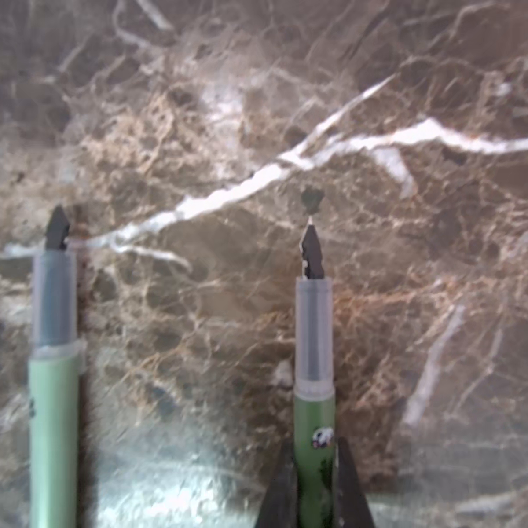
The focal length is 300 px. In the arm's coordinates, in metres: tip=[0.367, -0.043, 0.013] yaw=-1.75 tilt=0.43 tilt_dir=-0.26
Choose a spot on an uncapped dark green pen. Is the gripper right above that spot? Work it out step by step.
Uncapped dark green pen: at (314, 411)
Spot straight below the gripper: (324, 435)
Error right in the image: about -0.004 m
Error up in the image: about 0.015 m
Image right, in the arm's axes = (cos(yaw), sin(yaw)) = (cos(-1.75), sin(-1.75)) = (-0.178, -0.984)
Image up, in the arm's axes = (-sin(yaw), cos(yaw)) = (0.984, -0.178)
Move = error right * image right + error up * image up = -0.004 * (-0.178, -0.984) + 0.015 * (0.984, -0.178) = (0.015, 0.001) m
Goal = tip + move = (0.367, -0.043) + (0.015, 0.001) = (0.382, -0.042) m
Length of the move = sqrt(0.015^2 + 0.001^2) = 0.015 m
Lined up (within 0.02 m)? 0.015 < 0.02, so yes
